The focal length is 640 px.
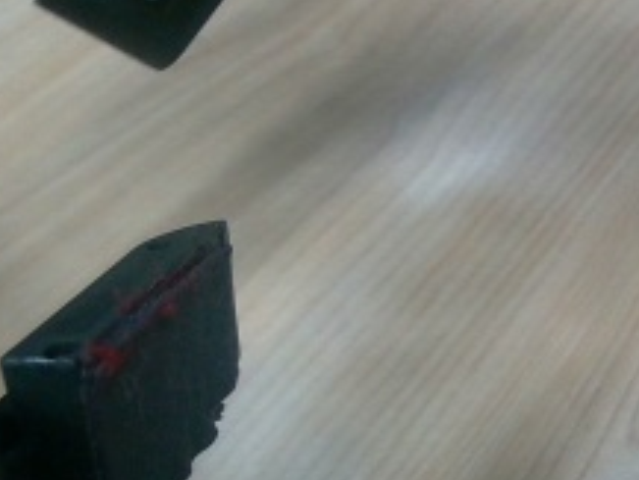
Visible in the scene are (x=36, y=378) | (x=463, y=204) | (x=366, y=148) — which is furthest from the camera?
(x=366, y=148)

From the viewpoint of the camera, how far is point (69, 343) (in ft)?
0.23

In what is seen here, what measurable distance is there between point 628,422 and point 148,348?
14.6cm

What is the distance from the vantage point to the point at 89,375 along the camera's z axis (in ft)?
0.22

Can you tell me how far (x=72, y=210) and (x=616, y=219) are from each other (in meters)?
0.19

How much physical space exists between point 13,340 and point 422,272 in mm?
133

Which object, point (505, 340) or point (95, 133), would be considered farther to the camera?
point (95, 133)

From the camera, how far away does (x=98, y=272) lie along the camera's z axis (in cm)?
23.2

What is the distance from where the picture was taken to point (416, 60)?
25.7 cm

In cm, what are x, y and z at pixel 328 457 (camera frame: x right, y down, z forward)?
(0.3, 6.1, 18.2)

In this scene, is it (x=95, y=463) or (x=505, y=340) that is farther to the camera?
(x=505, y=340)

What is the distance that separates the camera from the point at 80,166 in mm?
260

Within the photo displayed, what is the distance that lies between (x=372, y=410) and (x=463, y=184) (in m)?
0.09

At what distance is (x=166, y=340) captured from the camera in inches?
3.11

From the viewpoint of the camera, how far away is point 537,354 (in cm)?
18.4

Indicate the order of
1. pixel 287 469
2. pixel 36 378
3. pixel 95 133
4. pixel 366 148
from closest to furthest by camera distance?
pixel 36 378 → pixel 287 469 → pixel 366 148 → pixel 95 133

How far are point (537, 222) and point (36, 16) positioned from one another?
0.25 m

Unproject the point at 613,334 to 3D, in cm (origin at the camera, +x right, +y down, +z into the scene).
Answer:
(8.9, 2.9, 18.2)

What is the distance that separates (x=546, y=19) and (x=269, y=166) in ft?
0.43

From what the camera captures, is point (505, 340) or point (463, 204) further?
point (463, 204)

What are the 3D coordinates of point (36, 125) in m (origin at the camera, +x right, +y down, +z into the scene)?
(-0.110, -0.046, 0.277)

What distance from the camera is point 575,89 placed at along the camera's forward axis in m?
0.23

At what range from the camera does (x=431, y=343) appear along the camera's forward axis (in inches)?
7.62
